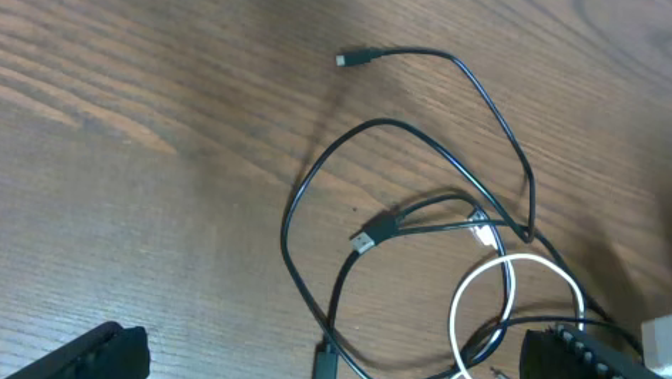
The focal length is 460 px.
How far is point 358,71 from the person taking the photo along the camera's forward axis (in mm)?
348

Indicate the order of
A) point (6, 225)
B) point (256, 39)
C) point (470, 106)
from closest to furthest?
1. point (6, 225)
2. point (256, 39)
3. point (470, 106)

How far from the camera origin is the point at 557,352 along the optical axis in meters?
0.08

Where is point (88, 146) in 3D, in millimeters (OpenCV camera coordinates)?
(-153, -27, 285)

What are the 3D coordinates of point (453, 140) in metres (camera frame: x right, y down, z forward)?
(0.093, -0.039, 0.367)

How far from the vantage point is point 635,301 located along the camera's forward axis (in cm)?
40.7

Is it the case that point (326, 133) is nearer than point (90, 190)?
No

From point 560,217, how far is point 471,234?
9.0 centimetres

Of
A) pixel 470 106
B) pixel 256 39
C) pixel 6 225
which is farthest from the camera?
pixel 470 106

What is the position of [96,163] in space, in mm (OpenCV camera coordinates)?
(-148, -16, 285)

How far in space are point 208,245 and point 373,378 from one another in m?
0.15

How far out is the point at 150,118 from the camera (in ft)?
0.98

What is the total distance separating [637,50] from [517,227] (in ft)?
0.76

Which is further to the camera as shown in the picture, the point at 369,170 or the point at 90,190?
the point at 369,170

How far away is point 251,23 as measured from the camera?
326mm

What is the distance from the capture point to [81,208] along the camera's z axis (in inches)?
11.03

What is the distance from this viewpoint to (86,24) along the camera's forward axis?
29.2cm

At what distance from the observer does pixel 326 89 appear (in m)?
0.34

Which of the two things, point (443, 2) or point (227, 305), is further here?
point (443, 2)

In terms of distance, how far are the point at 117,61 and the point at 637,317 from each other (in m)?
0.47

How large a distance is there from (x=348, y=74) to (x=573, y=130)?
0.700 ft

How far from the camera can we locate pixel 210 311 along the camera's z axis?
0.30 m

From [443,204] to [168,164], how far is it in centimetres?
20.2
